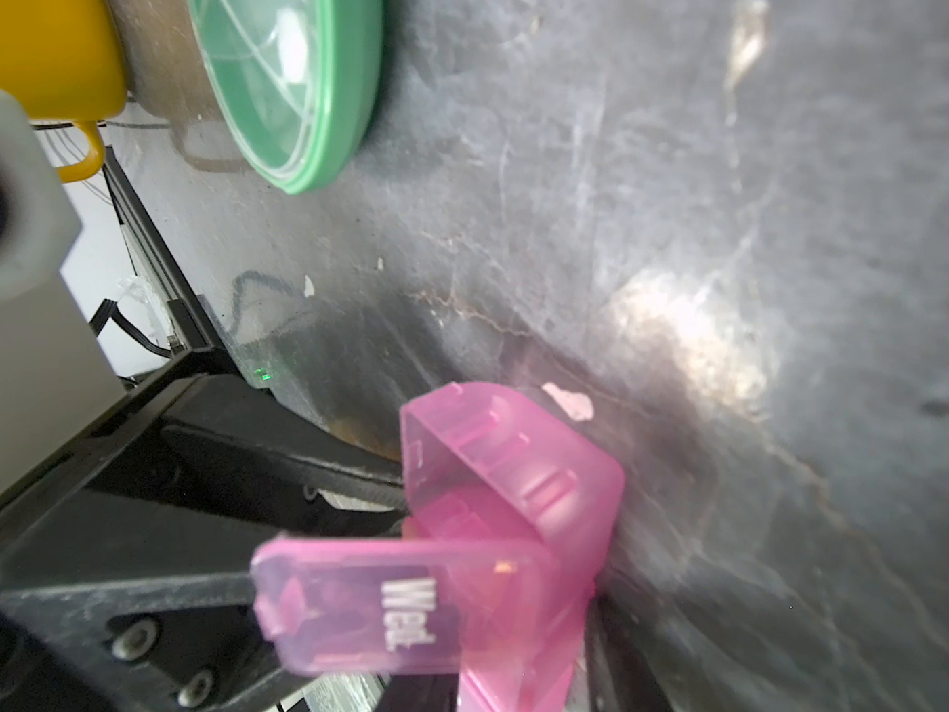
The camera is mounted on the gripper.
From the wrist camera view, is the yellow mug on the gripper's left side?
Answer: Yep
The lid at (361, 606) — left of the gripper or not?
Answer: Yep
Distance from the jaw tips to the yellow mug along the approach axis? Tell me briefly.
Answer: About 7.6 in.
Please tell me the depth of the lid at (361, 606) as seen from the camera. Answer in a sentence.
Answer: I'd estimate 2.8 in.
